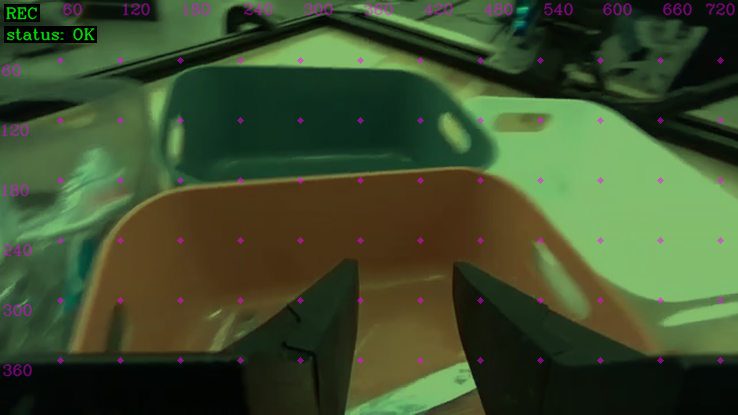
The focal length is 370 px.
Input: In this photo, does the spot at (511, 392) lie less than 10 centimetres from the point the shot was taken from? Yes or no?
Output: yes
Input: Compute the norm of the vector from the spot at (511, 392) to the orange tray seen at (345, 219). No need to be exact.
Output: ~15 centimetres
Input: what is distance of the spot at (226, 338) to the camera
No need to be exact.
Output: ~20 centimetres
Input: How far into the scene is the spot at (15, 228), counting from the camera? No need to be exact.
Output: ~19 centimetres
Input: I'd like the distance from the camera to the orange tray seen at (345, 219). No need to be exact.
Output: ~21 centimetres
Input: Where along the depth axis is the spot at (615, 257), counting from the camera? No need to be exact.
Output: ~30 centimetres
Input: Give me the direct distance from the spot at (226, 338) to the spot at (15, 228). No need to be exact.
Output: ~12 centimetres
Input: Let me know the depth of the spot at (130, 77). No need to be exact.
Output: ~39 centimetres
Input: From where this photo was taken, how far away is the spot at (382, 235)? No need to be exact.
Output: ~23 centimetres
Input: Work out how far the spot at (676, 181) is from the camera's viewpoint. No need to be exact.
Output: ~27 centimetres
